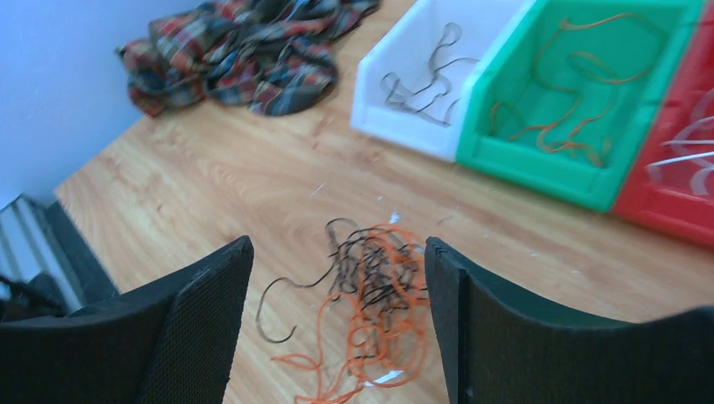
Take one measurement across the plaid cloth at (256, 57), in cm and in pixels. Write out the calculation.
Actual span: about 30.2 cm
Edges: (120, 58), (333, 57)
Span in the image = sqrt((333 - 120)^2 + (58 - 57)^2) = 213 px
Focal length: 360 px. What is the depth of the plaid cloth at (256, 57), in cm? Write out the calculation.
Depth = focal length * actual span / span in the image = 360 * 30.2 / 213 = 51.0 cm
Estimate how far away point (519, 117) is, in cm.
35.4
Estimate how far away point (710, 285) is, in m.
0.236
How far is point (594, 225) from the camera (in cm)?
28.0
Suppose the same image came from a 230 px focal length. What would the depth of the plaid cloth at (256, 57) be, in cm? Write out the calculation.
Depth = focal length * actual span / span in the image = 230 * 30.2 / 213 = 32.6 cm
